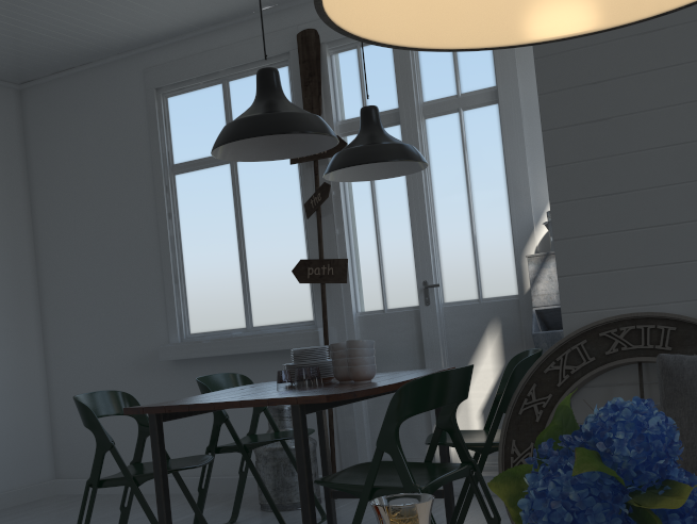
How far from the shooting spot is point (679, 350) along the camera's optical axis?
11.6ft

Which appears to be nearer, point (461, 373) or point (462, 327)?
point (461, 373)

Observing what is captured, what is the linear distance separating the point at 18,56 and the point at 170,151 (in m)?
1.45

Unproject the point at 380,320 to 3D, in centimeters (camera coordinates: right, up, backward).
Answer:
(23, -42, -684)

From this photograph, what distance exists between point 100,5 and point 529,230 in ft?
11.2

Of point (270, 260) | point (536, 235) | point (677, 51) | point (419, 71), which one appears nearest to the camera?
point (677, 51)

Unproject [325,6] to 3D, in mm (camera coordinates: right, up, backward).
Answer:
(-31, 326, -1227)

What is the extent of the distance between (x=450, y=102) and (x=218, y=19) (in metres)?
2.01

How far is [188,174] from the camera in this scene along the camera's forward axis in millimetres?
7663

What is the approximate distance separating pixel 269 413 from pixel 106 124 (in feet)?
10.7

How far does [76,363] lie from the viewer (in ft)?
26.6

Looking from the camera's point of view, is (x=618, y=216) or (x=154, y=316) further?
(x=154, y=316)

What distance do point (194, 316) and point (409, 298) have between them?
6.24ft

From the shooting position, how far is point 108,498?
763 centimetres

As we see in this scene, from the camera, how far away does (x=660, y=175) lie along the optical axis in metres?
3.67

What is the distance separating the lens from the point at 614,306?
373 centimetres

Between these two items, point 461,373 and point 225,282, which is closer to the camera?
point 461,373

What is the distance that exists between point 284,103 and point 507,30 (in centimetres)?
329

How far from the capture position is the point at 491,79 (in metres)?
6.51

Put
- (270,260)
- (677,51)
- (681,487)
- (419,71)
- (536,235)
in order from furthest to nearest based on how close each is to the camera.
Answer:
(270,260) → (419,71) → (536,235) → (677,51) → (681,487)

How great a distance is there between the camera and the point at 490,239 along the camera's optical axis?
6.49 m

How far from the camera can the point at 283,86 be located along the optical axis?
726 cm

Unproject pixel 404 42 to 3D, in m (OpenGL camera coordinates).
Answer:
(0.08, 0.33, -1.43)
